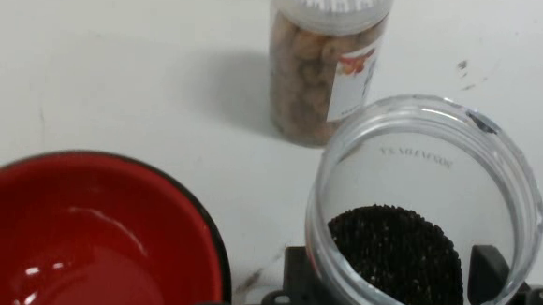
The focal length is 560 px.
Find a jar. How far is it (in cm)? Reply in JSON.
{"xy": [328, 28], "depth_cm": 27.8}
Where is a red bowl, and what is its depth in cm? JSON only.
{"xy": [110, 250], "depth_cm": 32.1}
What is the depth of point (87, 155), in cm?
29.2
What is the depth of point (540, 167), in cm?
37.6
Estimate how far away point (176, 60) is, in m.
0.398
